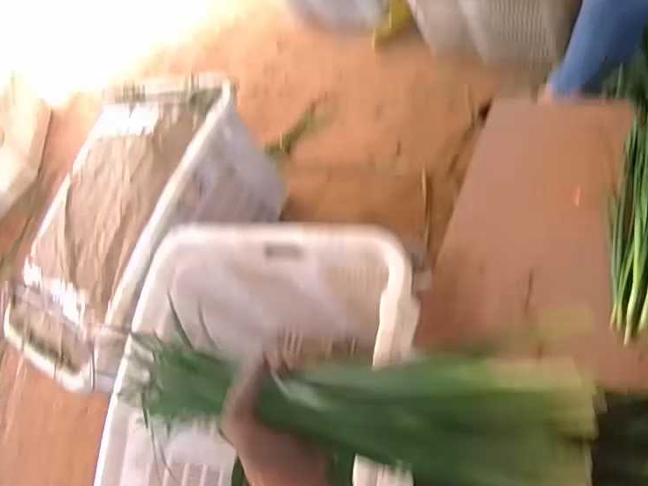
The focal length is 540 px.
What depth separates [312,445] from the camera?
1.388ft

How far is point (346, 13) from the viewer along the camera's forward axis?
5.104ft

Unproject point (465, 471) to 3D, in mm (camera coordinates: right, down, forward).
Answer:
(101, 181, 388)

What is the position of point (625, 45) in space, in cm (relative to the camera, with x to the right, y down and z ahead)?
(49.4, -34.7, 77.0)

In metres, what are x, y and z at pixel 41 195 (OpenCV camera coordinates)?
(-1.233, -0.180, 2.061)

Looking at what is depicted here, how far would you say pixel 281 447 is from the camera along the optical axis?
410mm

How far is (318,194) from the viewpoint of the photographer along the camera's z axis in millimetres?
1287

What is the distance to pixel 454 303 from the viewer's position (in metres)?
0.662

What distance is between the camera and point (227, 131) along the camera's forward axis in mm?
1059

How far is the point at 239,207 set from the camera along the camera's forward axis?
3.824ft

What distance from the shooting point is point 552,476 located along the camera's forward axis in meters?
0.380

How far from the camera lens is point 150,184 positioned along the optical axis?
0.992 m
